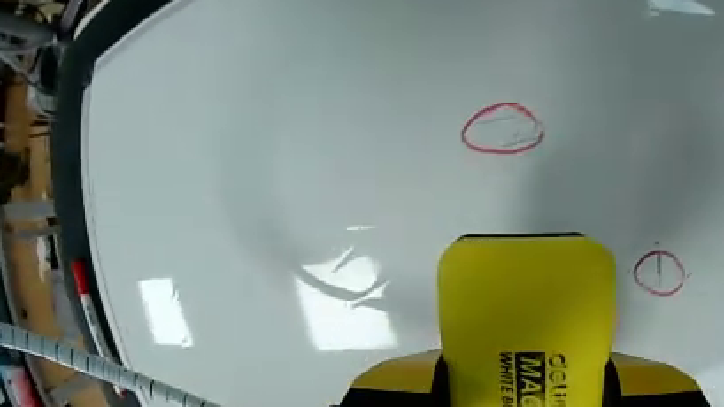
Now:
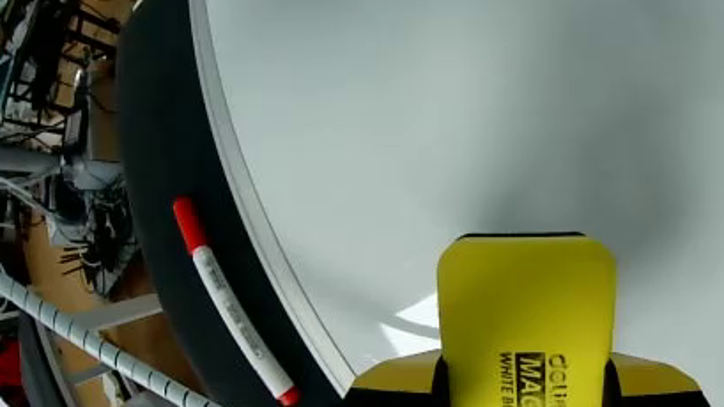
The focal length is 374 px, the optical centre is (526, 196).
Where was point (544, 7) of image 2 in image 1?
[227, 272]
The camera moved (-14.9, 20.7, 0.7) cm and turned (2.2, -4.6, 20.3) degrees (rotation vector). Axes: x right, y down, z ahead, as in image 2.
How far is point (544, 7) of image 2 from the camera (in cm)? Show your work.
Match in image 1: (227, 272)
Lens distortion: too large to triangulate
Estimated depth ≈ 17.4 cm
